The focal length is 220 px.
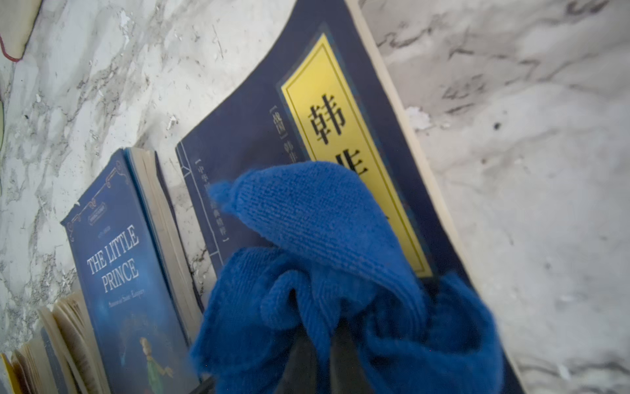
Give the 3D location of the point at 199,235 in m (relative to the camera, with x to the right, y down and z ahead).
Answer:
(-0.080, 0.025, 0.150)

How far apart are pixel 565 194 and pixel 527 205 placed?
1.0 cm

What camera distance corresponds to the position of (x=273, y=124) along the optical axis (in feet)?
0.35

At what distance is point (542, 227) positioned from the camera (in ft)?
0.25

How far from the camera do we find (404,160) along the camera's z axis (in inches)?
3.31

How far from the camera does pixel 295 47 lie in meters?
0.10

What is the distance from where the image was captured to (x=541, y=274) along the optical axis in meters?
0.08

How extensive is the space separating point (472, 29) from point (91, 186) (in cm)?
25.3

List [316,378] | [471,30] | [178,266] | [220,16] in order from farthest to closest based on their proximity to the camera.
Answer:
[178,266] > [220,16] > [471,30] > [316,378]

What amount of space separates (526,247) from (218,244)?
14.3cm

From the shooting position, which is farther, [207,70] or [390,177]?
[207,70]

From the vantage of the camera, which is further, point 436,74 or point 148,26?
point 148,26

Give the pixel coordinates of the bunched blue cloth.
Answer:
(306,218)

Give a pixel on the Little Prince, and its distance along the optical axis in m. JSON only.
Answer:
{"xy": [119, 273], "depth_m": 0.172}

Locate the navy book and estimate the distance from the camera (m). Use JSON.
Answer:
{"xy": [259, 113], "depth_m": 0.110}

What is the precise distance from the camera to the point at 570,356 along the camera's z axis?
0.251ft

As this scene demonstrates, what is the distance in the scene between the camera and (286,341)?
0.08 metres

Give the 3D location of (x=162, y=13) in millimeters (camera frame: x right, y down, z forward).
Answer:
(-104, -116, 150)

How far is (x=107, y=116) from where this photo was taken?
188mm
